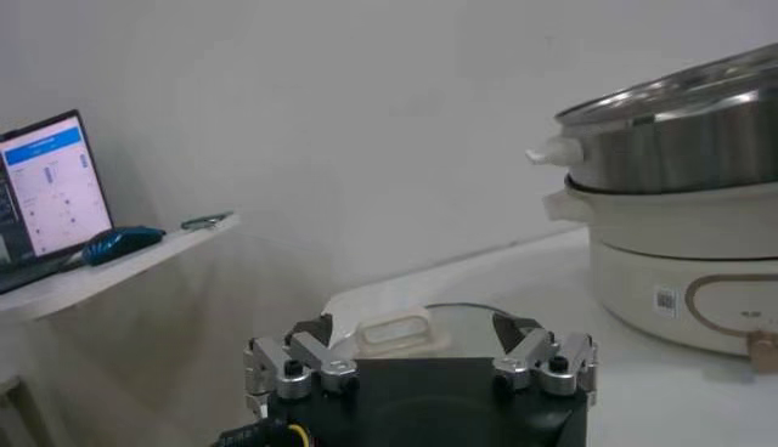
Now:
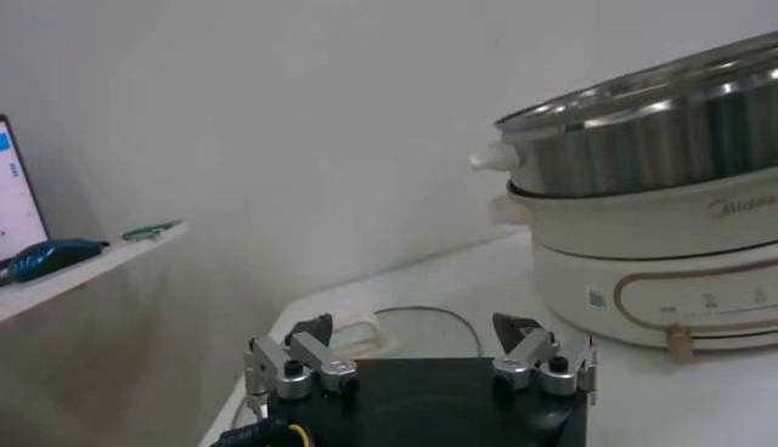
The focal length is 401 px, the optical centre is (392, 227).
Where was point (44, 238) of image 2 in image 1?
[109, 226]
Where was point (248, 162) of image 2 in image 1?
[297, 156]
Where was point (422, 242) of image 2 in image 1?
[467, 238]
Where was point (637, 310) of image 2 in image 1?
[713, 314]
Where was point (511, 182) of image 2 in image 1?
[569, 178]
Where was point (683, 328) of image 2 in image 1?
[768, 335]
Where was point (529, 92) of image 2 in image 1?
[584, 86]
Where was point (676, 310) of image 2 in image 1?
[760, 315]
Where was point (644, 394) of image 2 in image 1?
[719, 403]
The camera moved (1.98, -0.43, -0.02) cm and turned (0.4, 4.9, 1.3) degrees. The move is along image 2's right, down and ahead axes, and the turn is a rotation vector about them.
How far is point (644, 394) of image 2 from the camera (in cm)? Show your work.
Same point in image 1: (719, 403)
Lens distortion: small
With the camera's turn undone = (719, 403) rotated by (-0.4, -4.9, -1.3) degrees = (670, 389)
Shift in x = 670 - 644 = 26 px
Pixels from centre = 670 - 392 = 278 px
Depth = (focal length * move right - pixels from centre * move ahead) / shift = (401 * 1.98 - 278 * (-0.02)) / 26 = (793.98 - (-5.56)) / 26 = 799.54 / 26 = 30.8 cm
